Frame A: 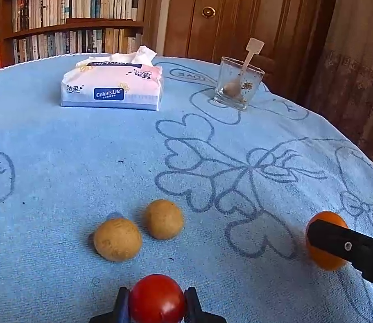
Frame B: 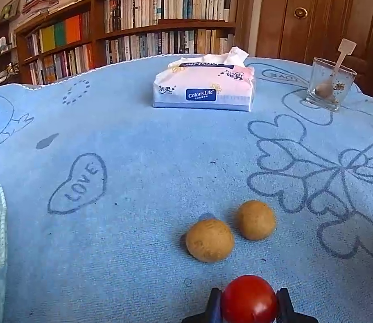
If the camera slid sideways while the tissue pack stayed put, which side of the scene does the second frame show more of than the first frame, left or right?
Left.
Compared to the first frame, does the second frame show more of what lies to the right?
No.
